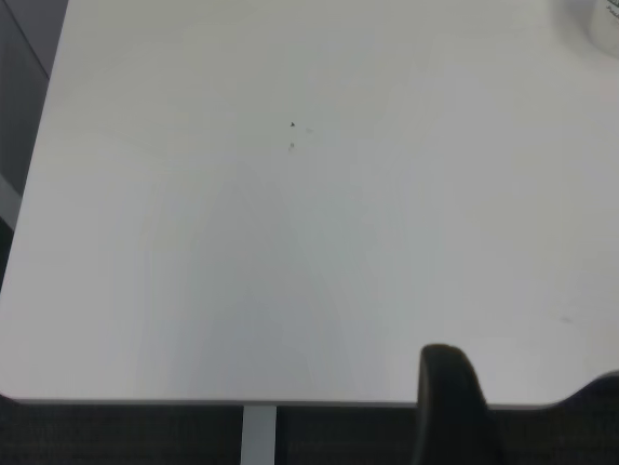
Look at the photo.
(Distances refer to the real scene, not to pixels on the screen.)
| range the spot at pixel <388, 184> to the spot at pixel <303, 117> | 9.9 centimeters |
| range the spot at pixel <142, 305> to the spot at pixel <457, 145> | 28.9 centimeters |
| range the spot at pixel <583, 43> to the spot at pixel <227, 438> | 104.9 centimeters |
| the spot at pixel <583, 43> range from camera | 60.0 centimeters |
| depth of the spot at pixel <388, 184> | 54.6 centimeters |
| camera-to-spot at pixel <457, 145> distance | 56.0 centimeters |
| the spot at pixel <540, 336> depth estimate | 48.4 centimeters |
